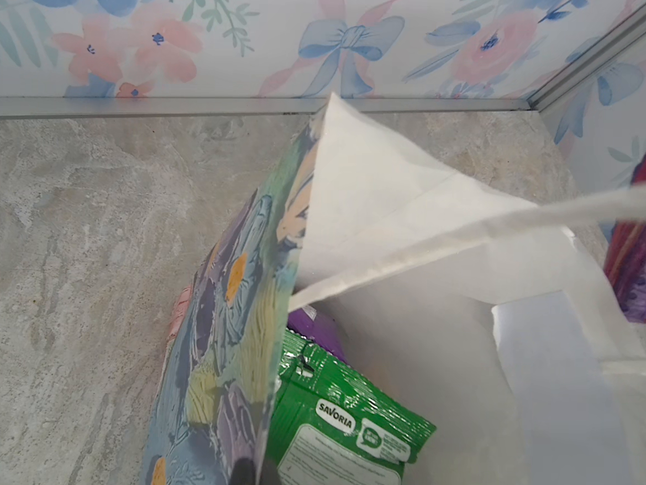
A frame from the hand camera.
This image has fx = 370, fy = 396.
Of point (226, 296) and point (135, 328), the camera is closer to point (226, 296).
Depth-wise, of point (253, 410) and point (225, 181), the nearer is point (253, 410).
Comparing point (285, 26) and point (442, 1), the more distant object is point (442, 1).
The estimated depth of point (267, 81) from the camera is 48.9 cm.
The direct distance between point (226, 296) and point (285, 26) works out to 39.2 cm.
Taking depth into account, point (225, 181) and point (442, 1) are 34.2 cm apart.
